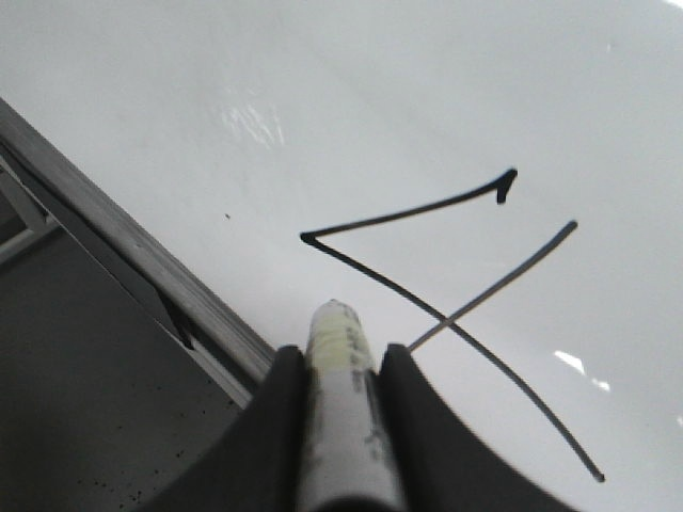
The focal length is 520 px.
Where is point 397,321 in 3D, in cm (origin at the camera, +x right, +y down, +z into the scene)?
(2.5, 3.7, 25.1)

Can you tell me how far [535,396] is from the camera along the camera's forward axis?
8.99 inches

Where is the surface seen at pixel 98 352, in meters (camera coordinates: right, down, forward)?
(-0.541, 0.236, 1.153)

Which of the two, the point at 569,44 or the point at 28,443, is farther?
the point at 28,443

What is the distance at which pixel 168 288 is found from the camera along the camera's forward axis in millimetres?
298

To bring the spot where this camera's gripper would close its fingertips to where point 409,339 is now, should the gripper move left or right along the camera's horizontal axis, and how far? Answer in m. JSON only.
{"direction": "right", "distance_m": 0.030}

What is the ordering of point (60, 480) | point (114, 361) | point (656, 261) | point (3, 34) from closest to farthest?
point (656, 261) → point (3, 34) → point (60, 480) → point (114, 361)

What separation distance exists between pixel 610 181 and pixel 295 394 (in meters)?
0.176

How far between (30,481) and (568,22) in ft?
3.891

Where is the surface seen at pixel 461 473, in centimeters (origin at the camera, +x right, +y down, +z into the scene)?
(1.5, 3.0, 6.9)

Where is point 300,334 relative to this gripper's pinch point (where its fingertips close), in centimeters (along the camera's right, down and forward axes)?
(-2.4, 1.5, 15.4)

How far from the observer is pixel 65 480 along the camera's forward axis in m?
1.015

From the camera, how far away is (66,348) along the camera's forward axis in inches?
45.27

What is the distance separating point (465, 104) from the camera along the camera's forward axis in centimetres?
23.3

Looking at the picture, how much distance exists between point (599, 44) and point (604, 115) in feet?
0.093

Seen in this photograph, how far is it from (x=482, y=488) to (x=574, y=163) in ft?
0.596

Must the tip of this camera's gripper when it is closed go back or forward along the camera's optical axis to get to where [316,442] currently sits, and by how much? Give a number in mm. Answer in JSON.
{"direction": "back", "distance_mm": 38}

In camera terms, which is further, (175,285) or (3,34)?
(3,34)

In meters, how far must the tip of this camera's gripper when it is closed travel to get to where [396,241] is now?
0.138

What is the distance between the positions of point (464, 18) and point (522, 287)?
12.0 cm

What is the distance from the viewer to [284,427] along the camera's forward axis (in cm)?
8.1

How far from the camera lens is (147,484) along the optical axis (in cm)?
102.6

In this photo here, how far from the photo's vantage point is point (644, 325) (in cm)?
21.1

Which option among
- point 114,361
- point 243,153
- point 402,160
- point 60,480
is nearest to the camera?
point 402,160

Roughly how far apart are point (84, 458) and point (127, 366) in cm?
19.2

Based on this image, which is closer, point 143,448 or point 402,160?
point 402,160

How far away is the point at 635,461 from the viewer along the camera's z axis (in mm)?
214
